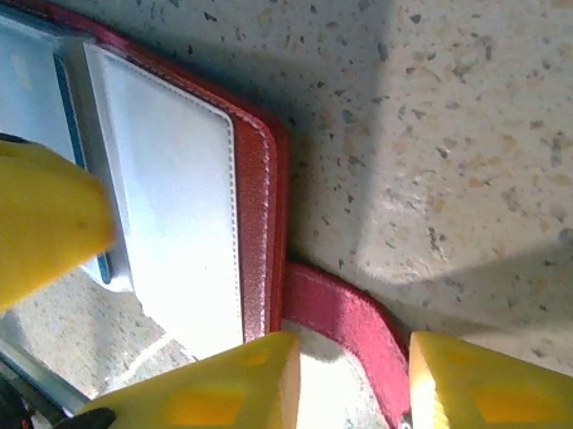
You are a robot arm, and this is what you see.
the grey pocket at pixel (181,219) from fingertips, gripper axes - left: 0.045 m, up: 0.003 m, forward: 0.044 m
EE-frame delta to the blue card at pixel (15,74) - left: 0.106 m, up: 0.032 m, forward: 0.082 m
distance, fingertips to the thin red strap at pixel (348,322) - 0.028 m
